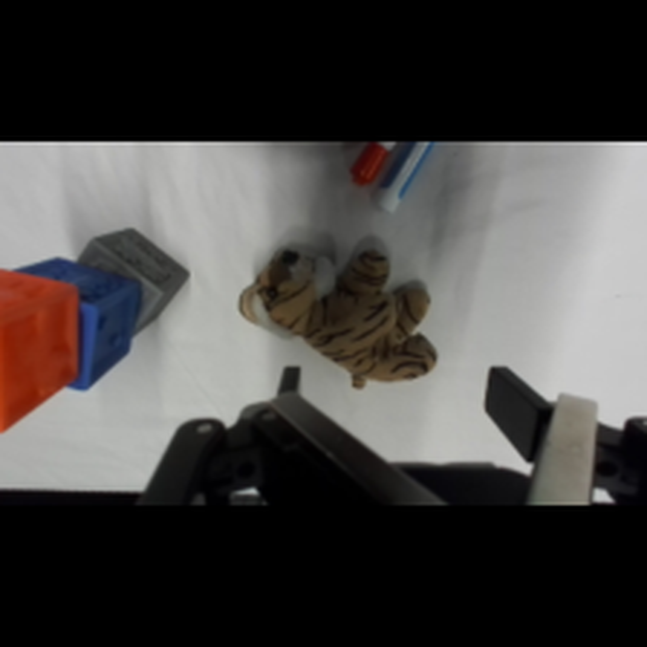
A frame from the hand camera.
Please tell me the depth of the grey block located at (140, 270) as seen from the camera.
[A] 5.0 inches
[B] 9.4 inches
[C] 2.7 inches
[B]
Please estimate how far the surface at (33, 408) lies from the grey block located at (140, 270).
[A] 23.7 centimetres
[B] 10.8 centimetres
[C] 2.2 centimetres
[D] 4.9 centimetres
[B]
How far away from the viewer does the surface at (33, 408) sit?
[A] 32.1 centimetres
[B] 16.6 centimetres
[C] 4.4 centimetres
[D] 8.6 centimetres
[B]
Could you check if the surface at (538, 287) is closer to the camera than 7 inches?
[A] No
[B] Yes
[A]
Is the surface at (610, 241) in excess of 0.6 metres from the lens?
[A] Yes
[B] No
[B]
